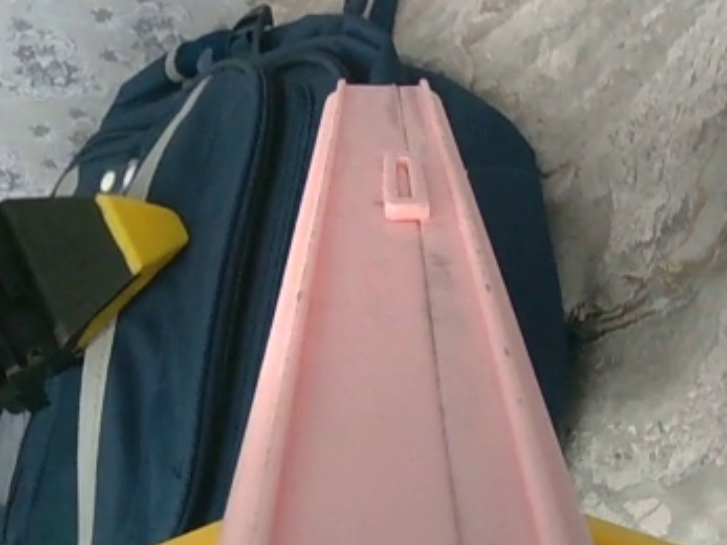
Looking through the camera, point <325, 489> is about 2.9 inches away.
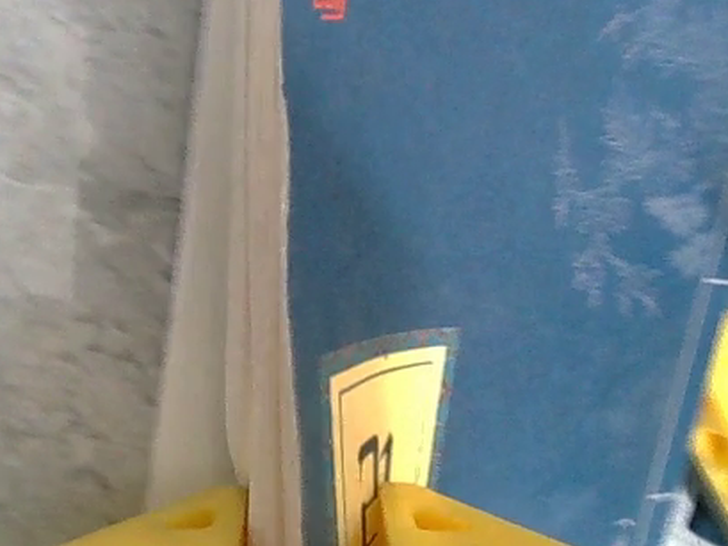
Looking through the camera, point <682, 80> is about 5.3 inches away.
